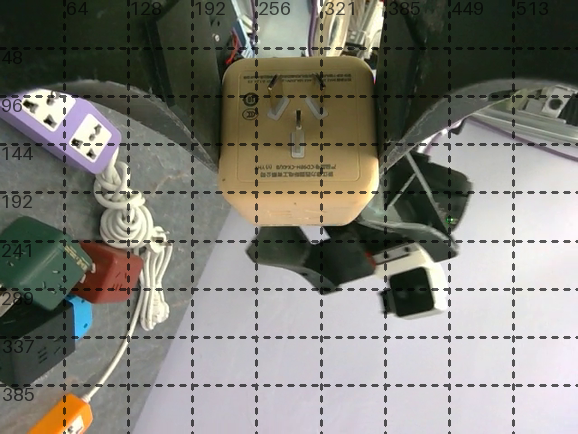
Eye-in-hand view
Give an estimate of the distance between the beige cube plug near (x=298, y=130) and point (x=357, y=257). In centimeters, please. 22.3cm
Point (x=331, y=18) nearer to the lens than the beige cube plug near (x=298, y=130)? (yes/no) No
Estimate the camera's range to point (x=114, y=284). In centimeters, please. 38.5cm
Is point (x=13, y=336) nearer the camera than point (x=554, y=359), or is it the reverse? Point (x=13, y=336)
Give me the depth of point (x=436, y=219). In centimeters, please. 27.3cm
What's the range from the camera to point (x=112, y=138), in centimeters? 34.0cm
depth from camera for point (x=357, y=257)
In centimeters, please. 32.5cm
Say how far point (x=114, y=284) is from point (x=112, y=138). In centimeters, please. 15.8cm
